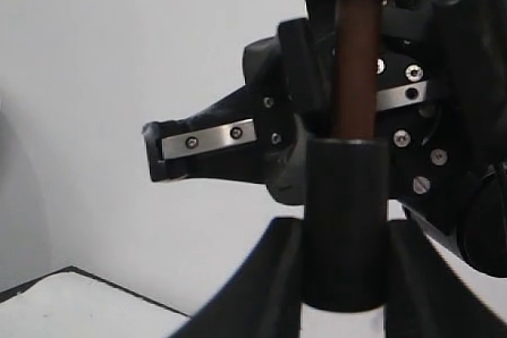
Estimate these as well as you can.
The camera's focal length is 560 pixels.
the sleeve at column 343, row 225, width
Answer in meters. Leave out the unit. 0.016
